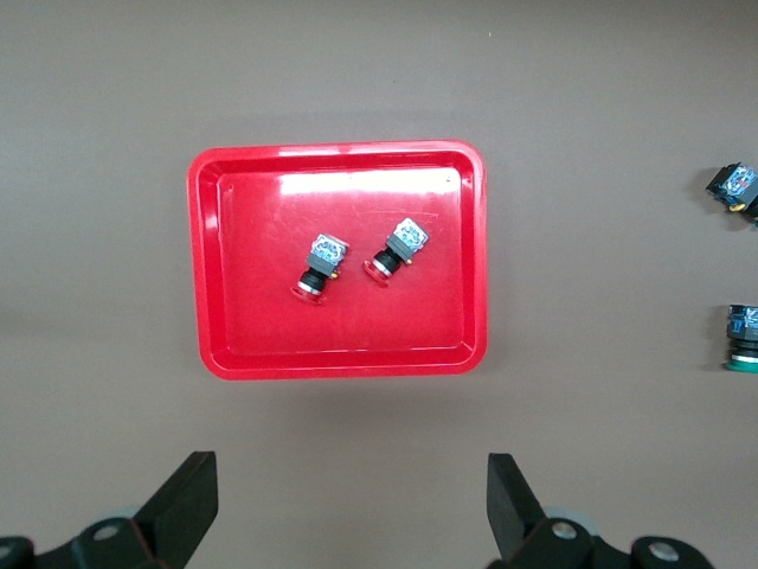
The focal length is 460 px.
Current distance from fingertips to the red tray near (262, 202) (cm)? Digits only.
42.9
